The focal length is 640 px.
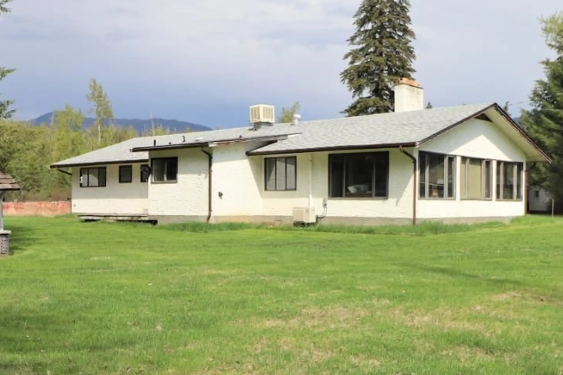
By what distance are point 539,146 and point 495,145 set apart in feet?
58.6

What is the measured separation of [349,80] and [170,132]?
23455 mm

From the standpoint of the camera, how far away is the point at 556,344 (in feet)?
17.5

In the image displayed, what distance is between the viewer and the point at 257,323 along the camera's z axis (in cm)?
618

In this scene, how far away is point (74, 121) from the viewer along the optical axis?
5588 centimetres

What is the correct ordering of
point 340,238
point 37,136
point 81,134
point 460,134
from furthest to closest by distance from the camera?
point 81,134
point 37,136
point 460,134
point 340,238

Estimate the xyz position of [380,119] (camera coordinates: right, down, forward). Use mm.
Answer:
(3676, -2514, 23808)

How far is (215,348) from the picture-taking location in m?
5.25

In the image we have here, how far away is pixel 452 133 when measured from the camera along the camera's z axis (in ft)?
69.1

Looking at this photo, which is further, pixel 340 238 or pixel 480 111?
pixel 480 111

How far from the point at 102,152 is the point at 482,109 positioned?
17.5 meters

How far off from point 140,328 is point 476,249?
9.30 metres

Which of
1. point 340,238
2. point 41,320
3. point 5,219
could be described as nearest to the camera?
point 41,320

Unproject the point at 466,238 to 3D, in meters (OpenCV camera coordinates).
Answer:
(4.84, 1.33, 16.59)

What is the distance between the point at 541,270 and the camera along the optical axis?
10001 mm

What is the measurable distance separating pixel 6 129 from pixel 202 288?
9259 mm

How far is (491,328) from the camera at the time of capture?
19.4 ft

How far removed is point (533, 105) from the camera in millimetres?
42816

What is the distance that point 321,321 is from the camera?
20.6 ft

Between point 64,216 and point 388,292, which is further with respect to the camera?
point 64,216

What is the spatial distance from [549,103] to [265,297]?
128 ft

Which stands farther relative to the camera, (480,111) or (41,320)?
(480,111)

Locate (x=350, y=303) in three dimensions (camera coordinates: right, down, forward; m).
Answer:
(0.79, 1.32, 7.19)
